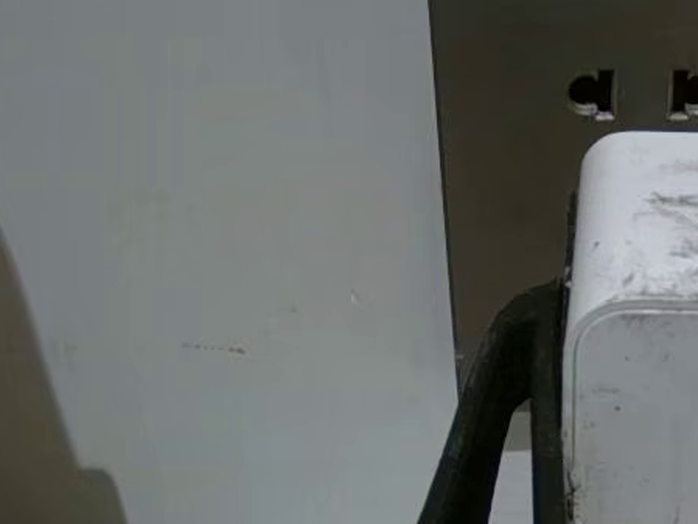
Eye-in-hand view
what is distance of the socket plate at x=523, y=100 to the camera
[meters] 0.17 meters.
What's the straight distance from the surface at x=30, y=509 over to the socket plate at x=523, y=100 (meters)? 0.14 meters.
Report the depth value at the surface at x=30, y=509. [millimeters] 239 millimeters.
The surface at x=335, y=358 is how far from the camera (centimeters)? 21 centimeters.
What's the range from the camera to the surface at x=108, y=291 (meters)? 0.21 meters.
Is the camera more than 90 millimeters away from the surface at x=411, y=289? Yes.
